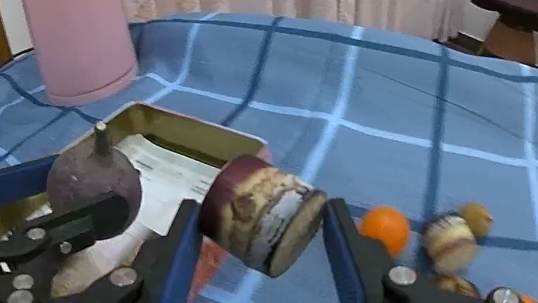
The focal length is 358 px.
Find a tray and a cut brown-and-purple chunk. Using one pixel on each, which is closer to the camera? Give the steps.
Tray: pixel (155, 123), depth: about 32.4 cm
Cut brown-and-purple chunk: pixel (263, 225), depth: about 9.8 cm
Depths: 9.8 < 32.4
Closer to the camera: cut brown-and-purple chunk
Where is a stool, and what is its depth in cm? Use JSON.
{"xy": [515, 18], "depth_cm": 150.3}
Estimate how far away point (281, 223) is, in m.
0.10
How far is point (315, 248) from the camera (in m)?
0.23
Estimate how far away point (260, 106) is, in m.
0.39
